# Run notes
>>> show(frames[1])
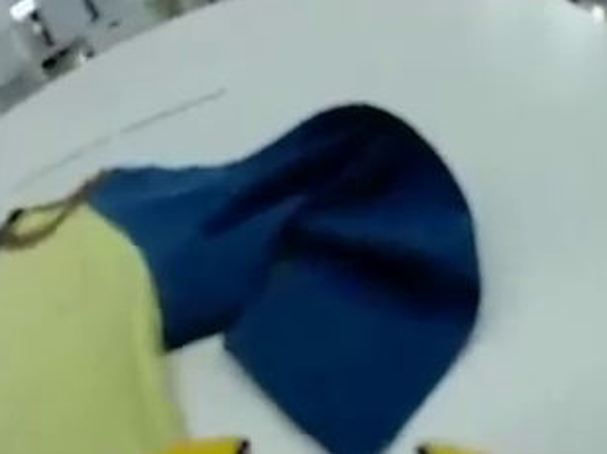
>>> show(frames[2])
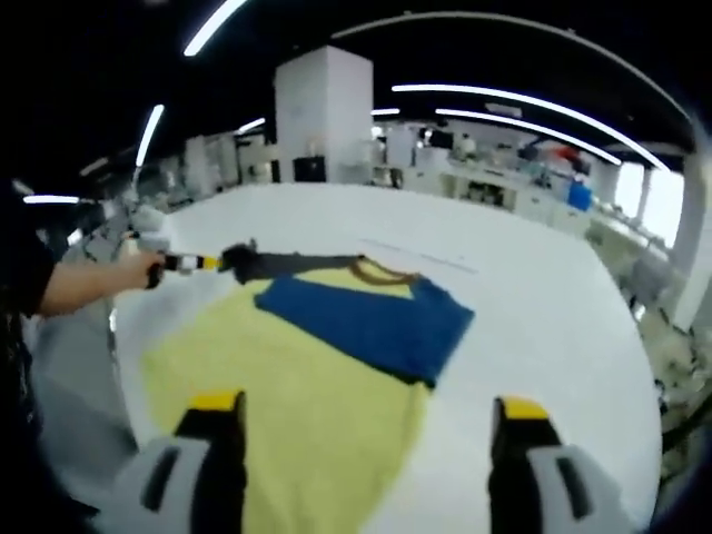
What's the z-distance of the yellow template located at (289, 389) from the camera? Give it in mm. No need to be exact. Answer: 225
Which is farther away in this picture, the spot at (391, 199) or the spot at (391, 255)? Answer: spot at (391, 199)
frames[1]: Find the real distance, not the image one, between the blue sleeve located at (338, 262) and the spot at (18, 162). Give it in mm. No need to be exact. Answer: 580
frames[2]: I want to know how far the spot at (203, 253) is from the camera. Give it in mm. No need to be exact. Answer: 545
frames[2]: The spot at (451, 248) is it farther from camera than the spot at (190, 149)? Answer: No
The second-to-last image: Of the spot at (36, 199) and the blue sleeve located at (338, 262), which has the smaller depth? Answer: blue sleeve located at (338, 262)
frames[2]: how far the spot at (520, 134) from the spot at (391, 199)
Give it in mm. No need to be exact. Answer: 6084
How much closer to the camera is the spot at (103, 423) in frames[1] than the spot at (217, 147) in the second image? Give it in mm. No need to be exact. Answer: 4007
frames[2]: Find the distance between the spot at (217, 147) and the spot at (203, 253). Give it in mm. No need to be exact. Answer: 5925
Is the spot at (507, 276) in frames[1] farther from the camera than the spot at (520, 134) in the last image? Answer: No
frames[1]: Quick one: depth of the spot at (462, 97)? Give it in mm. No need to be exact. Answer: 281
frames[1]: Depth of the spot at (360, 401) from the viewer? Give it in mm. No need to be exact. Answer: 144
